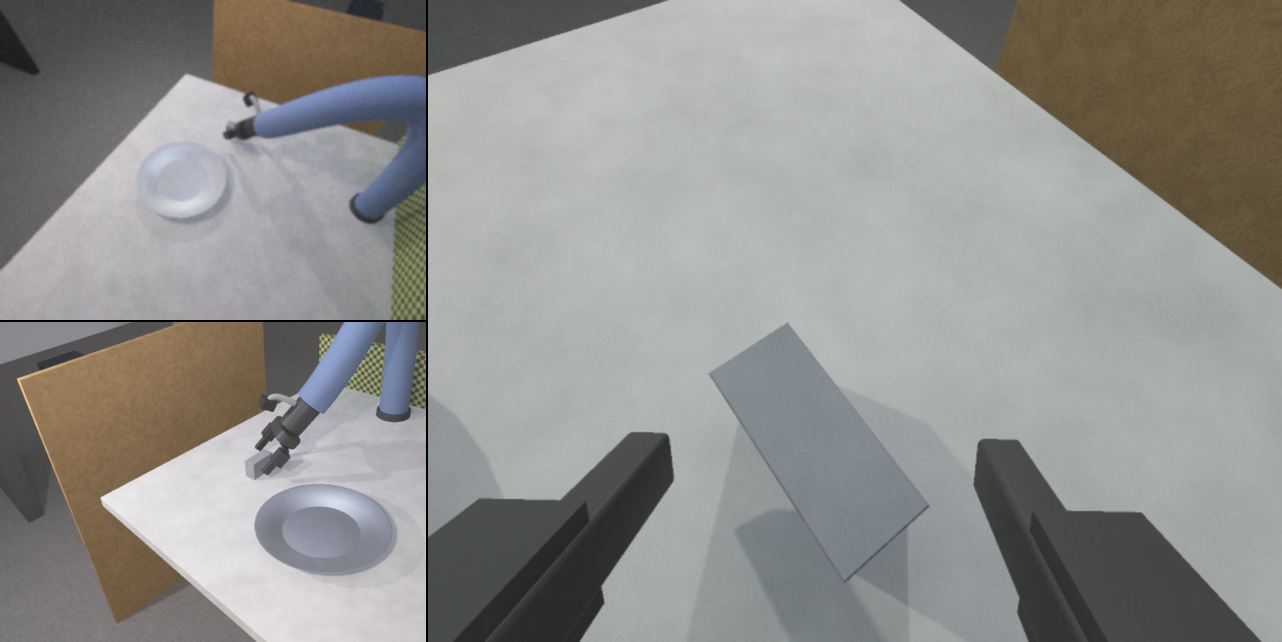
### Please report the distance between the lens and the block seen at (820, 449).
The block seen at (820, 449) sits about 11.5 centimetres away.

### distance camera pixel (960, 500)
That's 15.2 centimetres.

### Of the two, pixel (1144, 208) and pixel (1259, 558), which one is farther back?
Pixel (1144, 208) is further away.

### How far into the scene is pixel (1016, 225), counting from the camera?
That's 21.0 centimetres.

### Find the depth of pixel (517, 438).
Somewhere near 15.8 centimetres.

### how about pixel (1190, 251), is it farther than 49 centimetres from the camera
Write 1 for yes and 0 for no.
0

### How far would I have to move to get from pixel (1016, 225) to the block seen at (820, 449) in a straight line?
The distance is about 15.8 centimetres.

